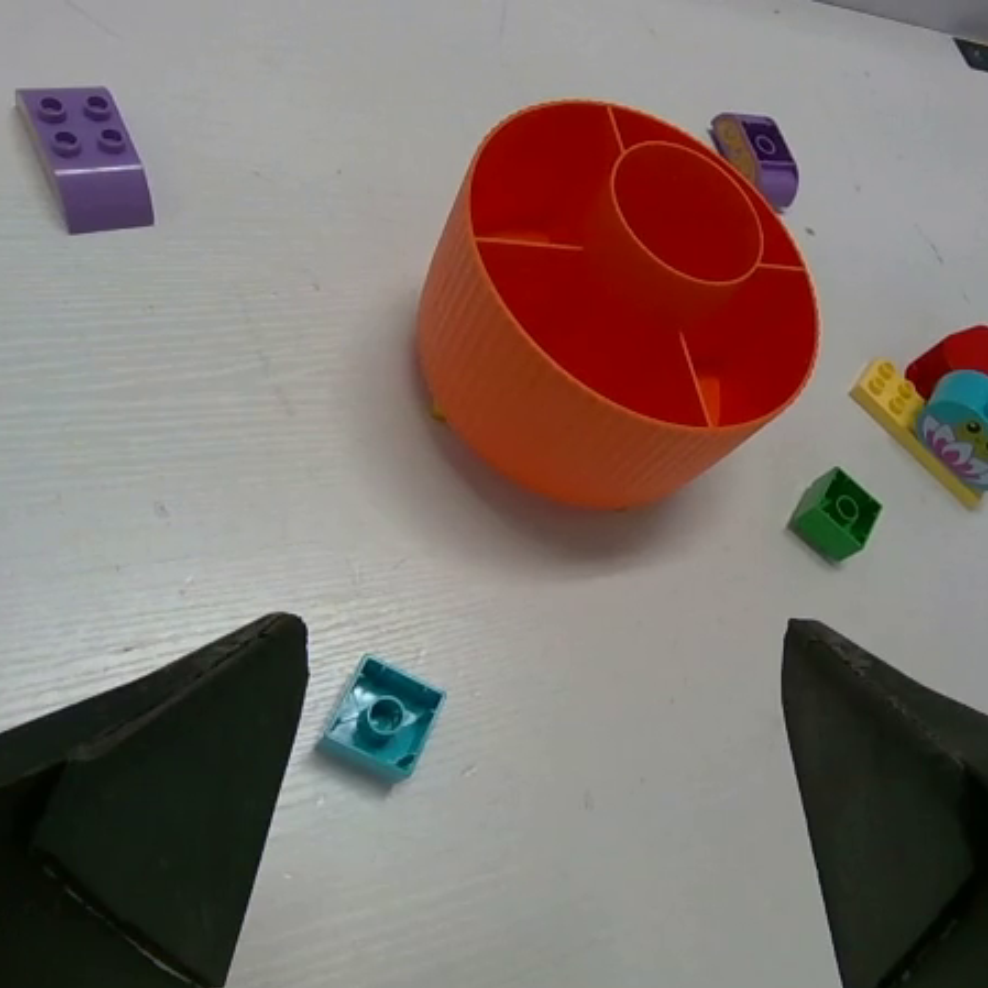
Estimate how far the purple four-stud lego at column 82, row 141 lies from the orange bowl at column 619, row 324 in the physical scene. 21.7 centimetres.
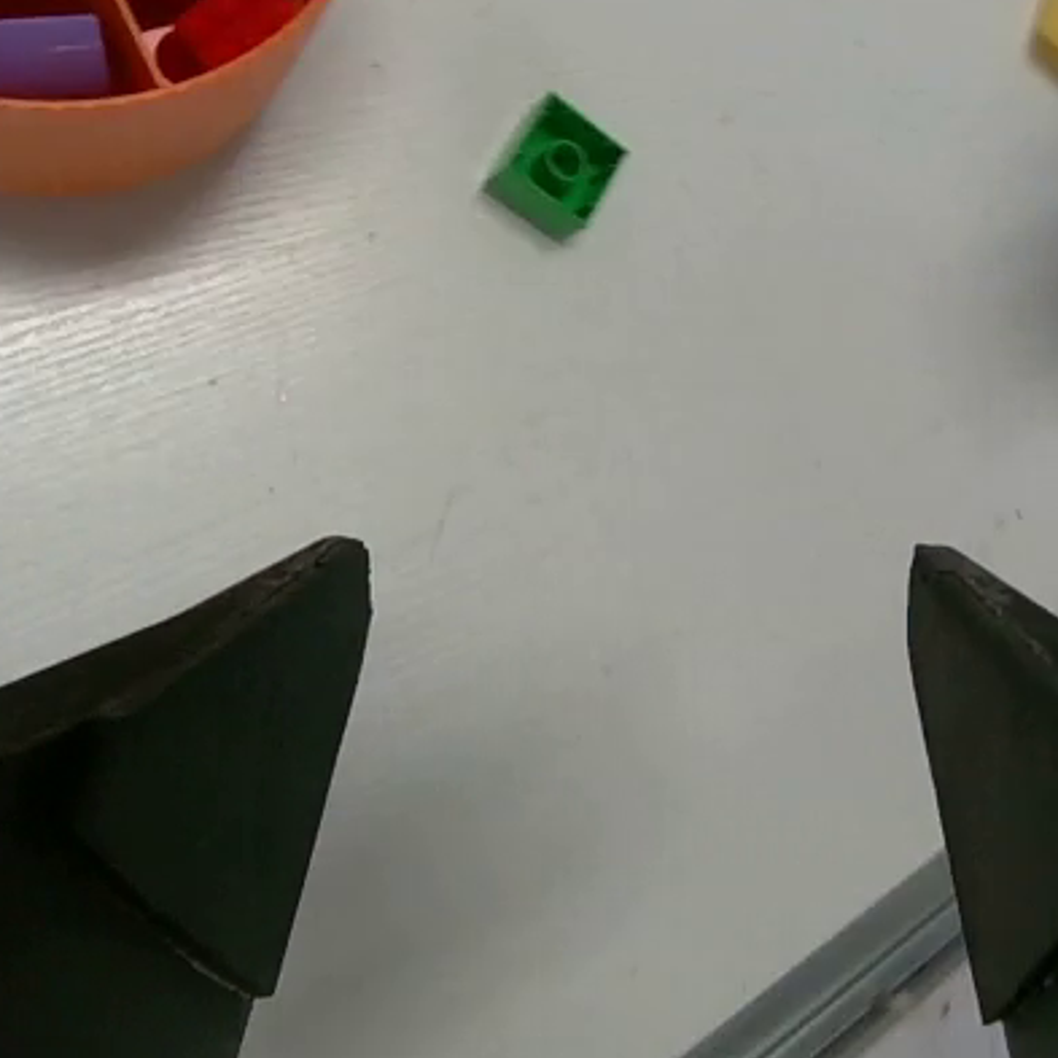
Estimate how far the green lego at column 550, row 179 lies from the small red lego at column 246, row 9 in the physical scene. 11.7 centimetres.
